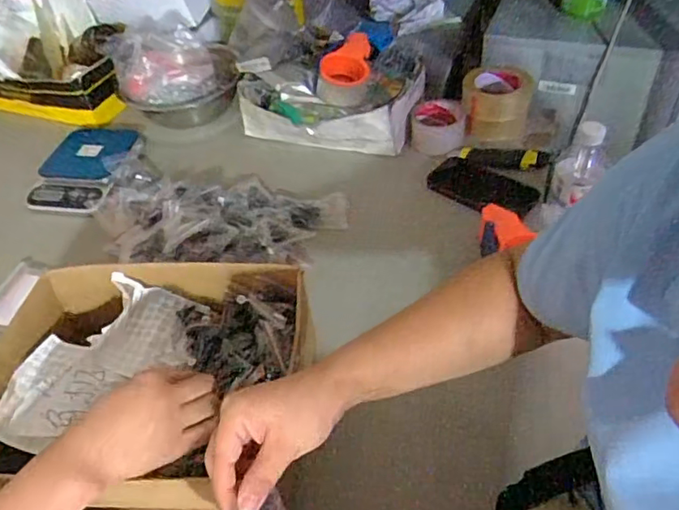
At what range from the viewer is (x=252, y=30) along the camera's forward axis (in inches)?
44.96

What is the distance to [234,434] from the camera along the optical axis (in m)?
0.40

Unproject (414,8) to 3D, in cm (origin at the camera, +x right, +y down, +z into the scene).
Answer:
(18.7, -61.8, 141.3)

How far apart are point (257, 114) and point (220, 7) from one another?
399 mm

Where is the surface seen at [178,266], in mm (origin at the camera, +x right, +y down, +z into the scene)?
(-187, 14, 656)

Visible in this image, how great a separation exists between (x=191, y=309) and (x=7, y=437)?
22.2cm

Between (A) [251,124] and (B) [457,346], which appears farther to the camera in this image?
(A) [251,124]

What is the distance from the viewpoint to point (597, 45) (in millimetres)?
1054

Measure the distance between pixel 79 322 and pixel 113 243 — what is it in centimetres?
24.1

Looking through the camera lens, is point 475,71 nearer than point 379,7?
Yes

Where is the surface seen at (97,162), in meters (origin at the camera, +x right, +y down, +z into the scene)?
(-0.429, -0.164, 1.000)

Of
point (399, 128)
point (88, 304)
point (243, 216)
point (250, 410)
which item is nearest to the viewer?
point (250, 410)

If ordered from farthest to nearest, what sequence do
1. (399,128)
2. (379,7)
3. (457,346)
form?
(379,7) > (399,128) > (457,346)

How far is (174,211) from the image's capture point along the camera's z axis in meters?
0.85

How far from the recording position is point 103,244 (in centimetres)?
89.6

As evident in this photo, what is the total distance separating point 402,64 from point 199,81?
428 millimetres

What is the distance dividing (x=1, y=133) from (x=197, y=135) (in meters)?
0.47

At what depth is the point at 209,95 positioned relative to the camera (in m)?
1.15

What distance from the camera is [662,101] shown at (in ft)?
3.62

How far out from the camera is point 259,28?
3.714 feet

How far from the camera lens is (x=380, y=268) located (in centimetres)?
82.4

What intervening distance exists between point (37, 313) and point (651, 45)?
1.09 metres

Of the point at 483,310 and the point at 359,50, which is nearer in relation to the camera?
the point at 483,310
